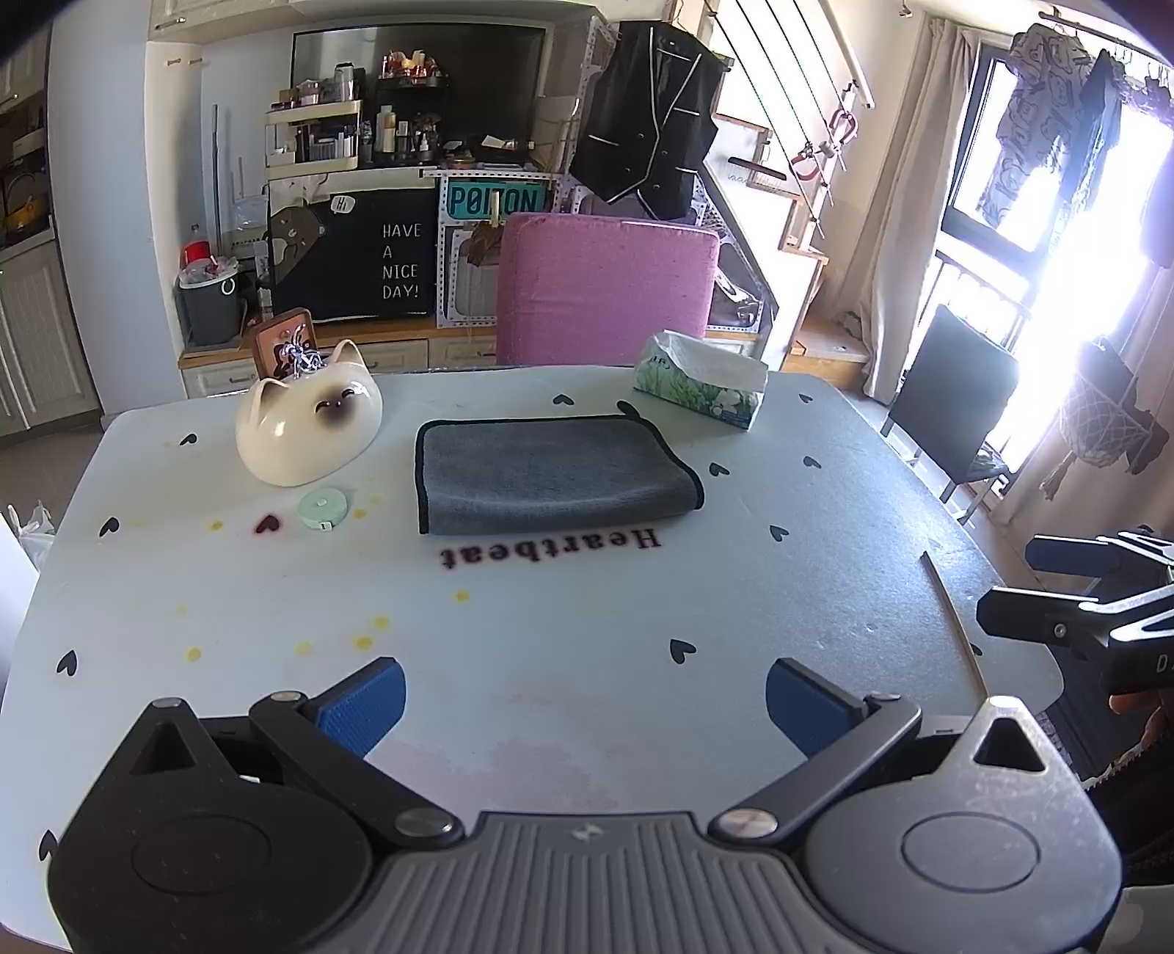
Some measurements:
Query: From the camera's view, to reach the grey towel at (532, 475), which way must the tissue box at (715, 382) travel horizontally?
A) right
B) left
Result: B
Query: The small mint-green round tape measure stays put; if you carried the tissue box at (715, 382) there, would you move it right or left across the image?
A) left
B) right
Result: A
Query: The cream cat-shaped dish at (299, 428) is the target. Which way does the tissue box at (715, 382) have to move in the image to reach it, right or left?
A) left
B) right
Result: A
